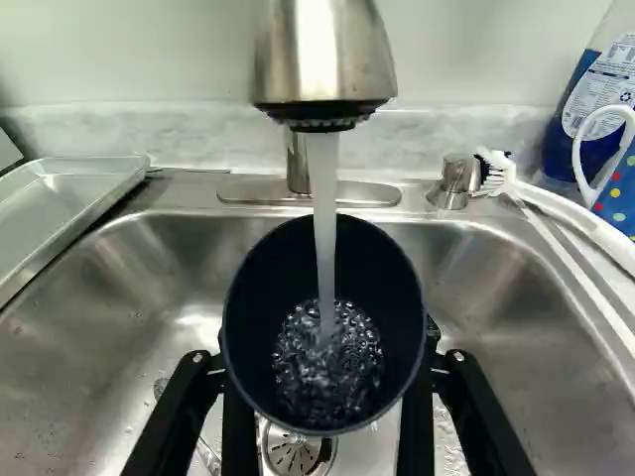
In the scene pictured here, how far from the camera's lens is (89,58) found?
324 millimetres

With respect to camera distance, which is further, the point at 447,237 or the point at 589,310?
the point at 447,237

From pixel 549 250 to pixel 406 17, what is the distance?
0.327m

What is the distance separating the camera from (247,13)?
288mm

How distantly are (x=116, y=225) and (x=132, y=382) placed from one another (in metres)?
0.223

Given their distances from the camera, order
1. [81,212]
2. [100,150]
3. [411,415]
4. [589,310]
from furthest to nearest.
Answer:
1. [100,150]
2. [81,212]
3. [589,310]
4. [411,415]

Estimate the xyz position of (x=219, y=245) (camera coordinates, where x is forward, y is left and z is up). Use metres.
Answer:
(0.334, 0.152, 0.002)

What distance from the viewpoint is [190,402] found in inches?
4.03

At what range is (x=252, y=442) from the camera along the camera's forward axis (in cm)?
8.4

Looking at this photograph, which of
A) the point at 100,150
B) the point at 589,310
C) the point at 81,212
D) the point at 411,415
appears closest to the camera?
the point at 411,415

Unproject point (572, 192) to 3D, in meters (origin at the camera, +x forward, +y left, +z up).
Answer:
(0.317, -0.336, 0.074)

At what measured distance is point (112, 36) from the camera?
1.005ft

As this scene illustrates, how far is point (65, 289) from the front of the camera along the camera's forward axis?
259 millimetres

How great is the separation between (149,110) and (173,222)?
0.187m

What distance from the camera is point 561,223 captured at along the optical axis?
293mm

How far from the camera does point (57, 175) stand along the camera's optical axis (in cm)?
38.4

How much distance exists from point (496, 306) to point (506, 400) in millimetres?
109

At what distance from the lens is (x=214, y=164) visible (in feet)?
1.315

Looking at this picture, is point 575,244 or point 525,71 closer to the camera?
point 575,244

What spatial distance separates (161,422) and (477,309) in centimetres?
36.9

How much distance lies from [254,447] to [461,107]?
429 mm

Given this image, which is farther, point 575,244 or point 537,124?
point 537,124

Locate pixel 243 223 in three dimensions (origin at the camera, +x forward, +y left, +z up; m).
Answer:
(0.313, 0.110, 0.031)
